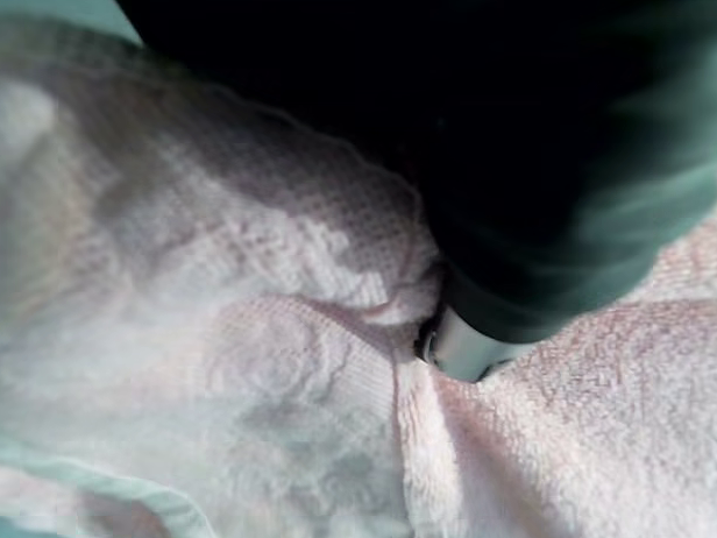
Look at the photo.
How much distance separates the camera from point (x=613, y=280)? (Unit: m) 0.071 metres
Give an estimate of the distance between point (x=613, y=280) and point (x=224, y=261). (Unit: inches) 3.6 inches
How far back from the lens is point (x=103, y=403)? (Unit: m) 0.129 metres
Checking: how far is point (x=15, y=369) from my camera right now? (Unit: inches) 4.8 inches
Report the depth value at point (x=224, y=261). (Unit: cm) 9.9 centimetres
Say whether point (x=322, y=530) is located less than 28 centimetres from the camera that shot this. yes
